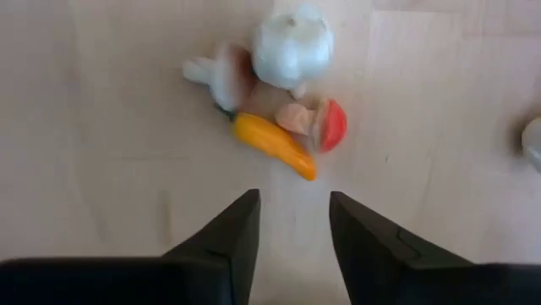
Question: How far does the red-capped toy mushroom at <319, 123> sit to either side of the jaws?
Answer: 1.1 cm right

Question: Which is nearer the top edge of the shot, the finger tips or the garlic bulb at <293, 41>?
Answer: The garlic bulb at <293, 41>

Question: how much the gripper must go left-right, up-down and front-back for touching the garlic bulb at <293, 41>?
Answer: 0.2 cm left; 5.9 cm up; 1.5 cm forward

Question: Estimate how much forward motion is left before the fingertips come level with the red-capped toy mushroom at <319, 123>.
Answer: 2.3 cm

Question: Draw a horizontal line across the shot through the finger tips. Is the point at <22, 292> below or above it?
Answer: Below

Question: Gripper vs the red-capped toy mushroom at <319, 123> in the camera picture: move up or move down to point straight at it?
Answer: Up

